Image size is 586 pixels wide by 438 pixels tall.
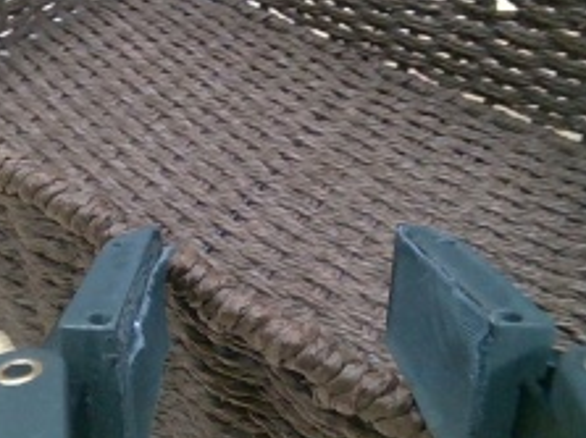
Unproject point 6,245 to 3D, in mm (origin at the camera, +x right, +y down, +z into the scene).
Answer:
(-87, 8, 163)

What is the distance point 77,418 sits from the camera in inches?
2.76

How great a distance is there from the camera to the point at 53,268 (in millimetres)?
152

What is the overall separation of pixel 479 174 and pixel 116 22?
229 millimetres

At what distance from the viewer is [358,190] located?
28.1 cm

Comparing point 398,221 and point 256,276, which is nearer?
point 256,276

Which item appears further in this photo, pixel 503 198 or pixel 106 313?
pixel 503 198

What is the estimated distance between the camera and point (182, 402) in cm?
16.0

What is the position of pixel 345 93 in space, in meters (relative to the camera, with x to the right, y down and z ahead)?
(0.028, -0.070, 0.328)

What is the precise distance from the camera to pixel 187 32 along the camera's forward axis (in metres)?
0.346

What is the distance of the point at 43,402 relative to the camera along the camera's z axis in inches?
2.37

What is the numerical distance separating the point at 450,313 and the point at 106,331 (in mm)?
48

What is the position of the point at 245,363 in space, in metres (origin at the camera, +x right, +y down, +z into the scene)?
(-0.010, 0.031, 0.120)

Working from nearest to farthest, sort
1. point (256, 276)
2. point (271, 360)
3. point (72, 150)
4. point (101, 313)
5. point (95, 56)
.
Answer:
point (101, 313)
point (271, 360)
point (256, 276)
point (72, 150)
point (95, 56)

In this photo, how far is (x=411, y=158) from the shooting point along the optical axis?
0.987ft

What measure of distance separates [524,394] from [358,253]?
18.1 centimetres

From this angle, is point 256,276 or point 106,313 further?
point 256,276

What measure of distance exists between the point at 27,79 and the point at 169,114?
0.281 feet

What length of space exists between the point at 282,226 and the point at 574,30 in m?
0.185

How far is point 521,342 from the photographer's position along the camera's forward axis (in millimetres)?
76

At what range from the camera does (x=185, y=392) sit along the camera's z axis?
0.513 feet

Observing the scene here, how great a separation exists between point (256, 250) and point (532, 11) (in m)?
0.196

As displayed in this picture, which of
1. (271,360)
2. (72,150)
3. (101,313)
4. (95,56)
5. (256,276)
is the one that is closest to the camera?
(101,313)
